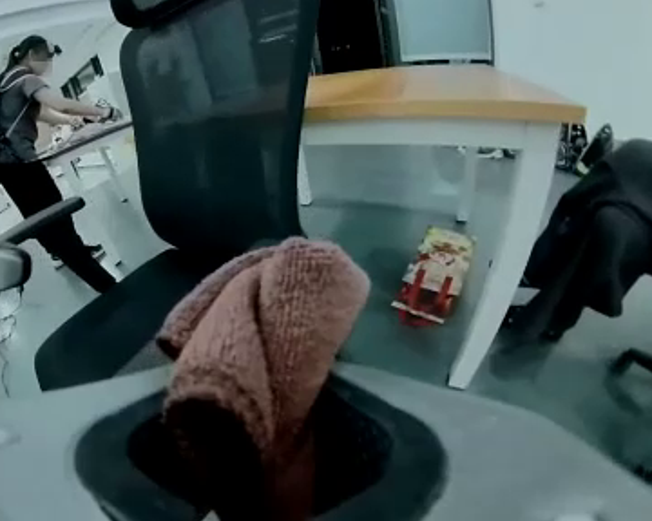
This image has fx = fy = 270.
If I'm looking through this camera, how far away is the red package? About 95.6 cm.
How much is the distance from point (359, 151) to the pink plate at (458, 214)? Not in view.
Point (497, 304) closer than 40 cm to the lens? Reply YES or NO. NO.
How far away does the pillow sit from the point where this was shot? No pillow in view.
how far behind the wood-topped desk at (428, 98), depth-wise, is point (424, 355)? About 54.8 cm.
